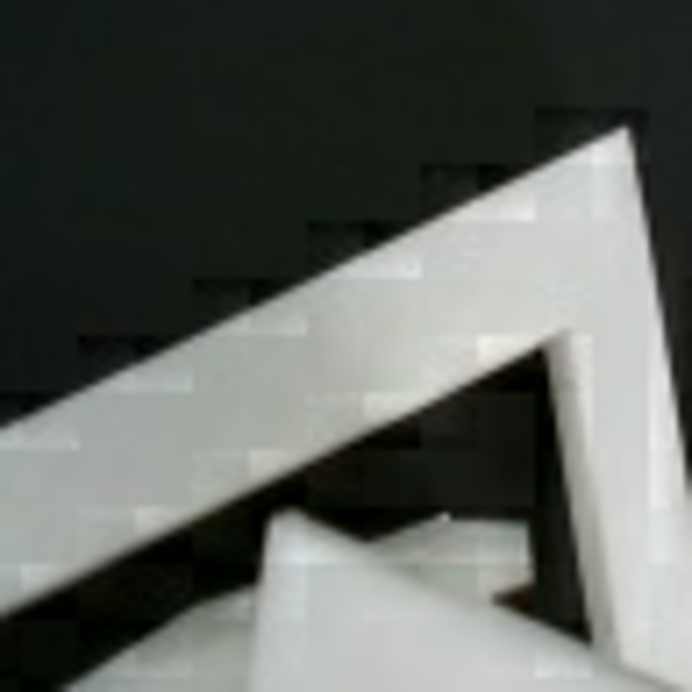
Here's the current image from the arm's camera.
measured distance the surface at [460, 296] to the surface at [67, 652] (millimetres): 103
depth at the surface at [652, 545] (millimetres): 240
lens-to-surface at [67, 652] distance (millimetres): 266
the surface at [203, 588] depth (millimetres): 266
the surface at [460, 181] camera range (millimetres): 271
